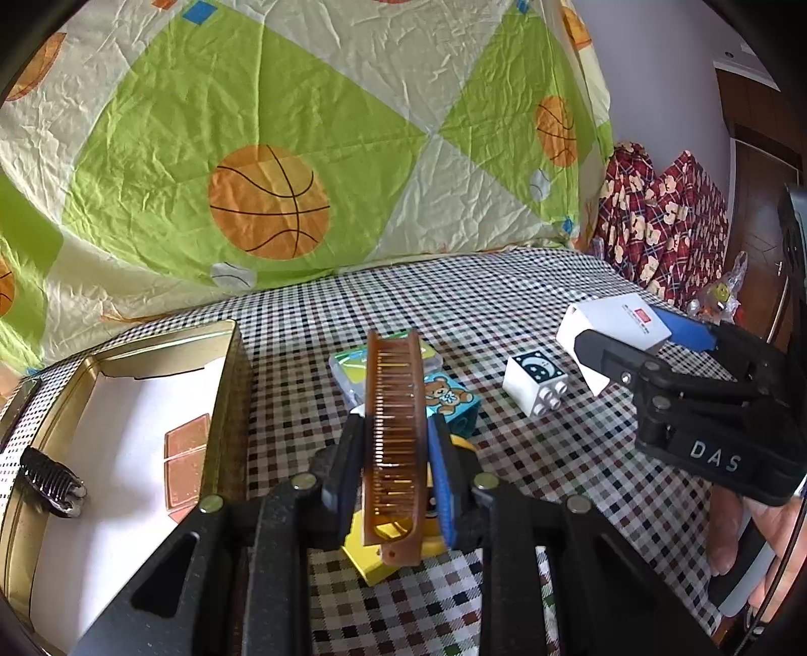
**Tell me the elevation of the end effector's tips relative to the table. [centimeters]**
6.0 centimeters

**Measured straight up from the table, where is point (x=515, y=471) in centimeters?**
0.0 centimeters

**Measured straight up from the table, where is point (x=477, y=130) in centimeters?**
22.4 centimeters

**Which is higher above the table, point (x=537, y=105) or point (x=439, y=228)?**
point (x=537, y=105)

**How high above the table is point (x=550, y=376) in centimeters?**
3.0 centimeters

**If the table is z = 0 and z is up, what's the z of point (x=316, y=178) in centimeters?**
15.1 centimeters

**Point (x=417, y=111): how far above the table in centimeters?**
24.4 centimeters

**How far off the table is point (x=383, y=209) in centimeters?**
9.6 centimeters

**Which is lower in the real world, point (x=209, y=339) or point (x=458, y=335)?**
point (x=458, y=335)

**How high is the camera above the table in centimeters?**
16.1 centimeters

